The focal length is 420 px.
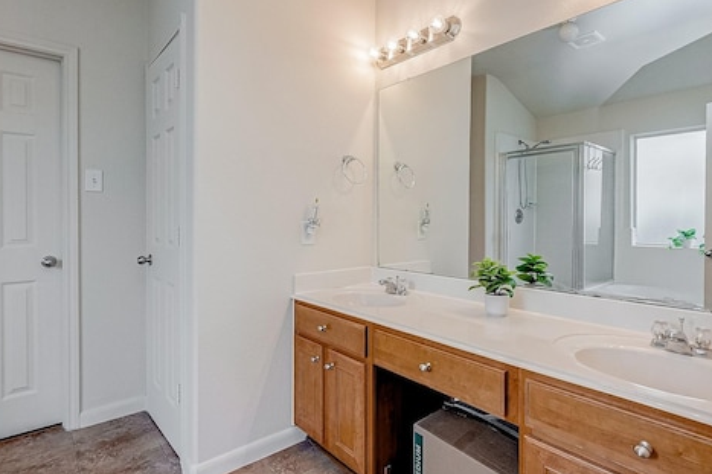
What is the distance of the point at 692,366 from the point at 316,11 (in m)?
2.13

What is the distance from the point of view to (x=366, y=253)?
2409mm

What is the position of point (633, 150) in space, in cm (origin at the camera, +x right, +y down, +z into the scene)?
(98, -31, 144)

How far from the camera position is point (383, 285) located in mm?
2245

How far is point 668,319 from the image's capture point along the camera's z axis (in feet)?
4.30

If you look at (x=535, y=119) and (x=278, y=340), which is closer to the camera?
(x=535, y=119)

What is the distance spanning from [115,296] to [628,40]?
2.72 m

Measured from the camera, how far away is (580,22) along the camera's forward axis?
1.53 metres

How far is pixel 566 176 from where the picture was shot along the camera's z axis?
1.64 m

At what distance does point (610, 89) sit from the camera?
149cm

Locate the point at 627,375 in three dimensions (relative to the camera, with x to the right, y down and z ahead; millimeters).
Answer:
(804, 408, 1233)

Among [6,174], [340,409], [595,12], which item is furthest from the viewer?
[6,174]

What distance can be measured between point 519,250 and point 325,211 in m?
0.98

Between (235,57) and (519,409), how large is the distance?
176 cm

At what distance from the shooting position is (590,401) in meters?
1.01

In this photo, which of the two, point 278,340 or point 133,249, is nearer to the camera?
point 278,340

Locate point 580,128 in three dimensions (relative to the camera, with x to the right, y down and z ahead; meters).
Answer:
(0.87, -0.42, 1.58)

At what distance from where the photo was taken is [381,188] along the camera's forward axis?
2385 mm

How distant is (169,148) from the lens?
2077 millimetres

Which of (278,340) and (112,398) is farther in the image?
(112,398)

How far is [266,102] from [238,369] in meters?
1.23

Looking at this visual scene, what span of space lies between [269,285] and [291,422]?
27.9 inches

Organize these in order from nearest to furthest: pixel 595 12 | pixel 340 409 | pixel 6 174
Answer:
pixel 595 12 < pixel 340 409 < pixel 6 174
